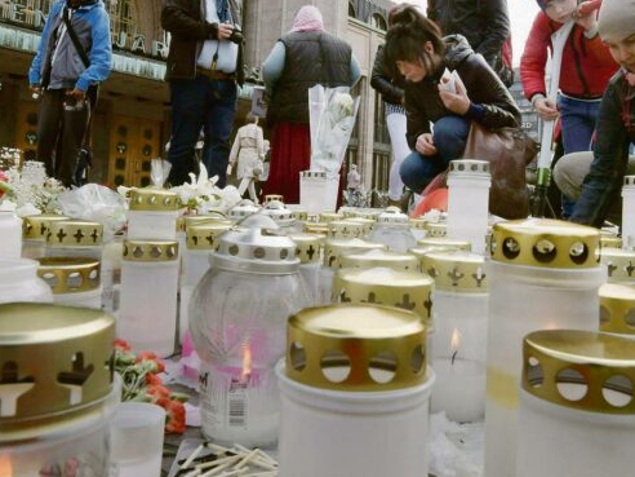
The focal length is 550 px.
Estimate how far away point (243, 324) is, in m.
0.736
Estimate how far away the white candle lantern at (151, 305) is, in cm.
101.0
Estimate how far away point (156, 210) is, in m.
1.212
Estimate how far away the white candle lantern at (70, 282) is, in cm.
71.6
